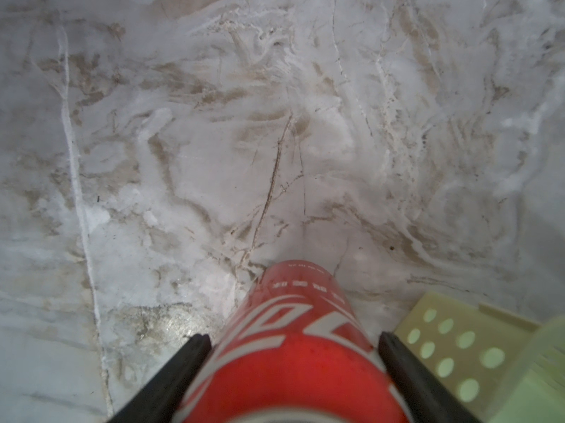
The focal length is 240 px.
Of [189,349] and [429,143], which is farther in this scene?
[429,143]

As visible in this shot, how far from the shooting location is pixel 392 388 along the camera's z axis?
6.3 centimetres

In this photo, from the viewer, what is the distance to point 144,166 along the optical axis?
6.83 inches

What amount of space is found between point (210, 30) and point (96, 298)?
19.4 centimetres

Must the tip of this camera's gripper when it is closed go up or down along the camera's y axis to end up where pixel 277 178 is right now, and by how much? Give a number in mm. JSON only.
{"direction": "up", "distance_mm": 72}

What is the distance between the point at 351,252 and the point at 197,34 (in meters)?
0.182

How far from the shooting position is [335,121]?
16.5 centimetres

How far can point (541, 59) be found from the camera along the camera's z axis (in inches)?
6.16

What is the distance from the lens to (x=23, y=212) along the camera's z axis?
178 mm

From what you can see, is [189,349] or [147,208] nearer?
[189,349]

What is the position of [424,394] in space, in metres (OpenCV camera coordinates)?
(0.039, 0.047, 0.064)

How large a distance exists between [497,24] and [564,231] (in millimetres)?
142

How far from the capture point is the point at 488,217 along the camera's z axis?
155mm

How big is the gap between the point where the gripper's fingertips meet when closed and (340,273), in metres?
0.075

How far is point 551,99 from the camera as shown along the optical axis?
0.155 meters

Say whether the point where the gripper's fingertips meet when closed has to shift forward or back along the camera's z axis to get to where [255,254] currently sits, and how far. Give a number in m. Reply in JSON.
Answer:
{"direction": "forward", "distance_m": 0.070}

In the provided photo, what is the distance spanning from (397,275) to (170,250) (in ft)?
0.513

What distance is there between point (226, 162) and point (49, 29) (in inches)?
6.36

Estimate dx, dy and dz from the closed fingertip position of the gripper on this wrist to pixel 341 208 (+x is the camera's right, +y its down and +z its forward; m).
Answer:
(0.035, -0.052, 0.067)

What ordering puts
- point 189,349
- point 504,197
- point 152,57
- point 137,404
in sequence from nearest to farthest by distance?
1. point 137,404
2. point 189,349
3. point 504,197
4. point 152,57

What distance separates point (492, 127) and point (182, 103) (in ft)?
0.718

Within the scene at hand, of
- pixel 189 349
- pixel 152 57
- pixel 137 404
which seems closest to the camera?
pixel 137 404

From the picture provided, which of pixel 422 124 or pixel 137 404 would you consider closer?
pixel 137 404

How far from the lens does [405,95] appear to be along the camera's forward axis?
0.533 feet

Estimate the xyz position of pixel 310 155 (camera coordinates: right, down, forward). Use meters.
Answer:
(0.020, -0.036, 0.165)

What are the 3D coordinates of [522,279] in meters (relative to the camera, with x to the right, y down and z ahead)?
(0.162, 0.043, 0.151)

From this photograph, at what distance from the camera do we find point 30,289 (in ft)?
0.574
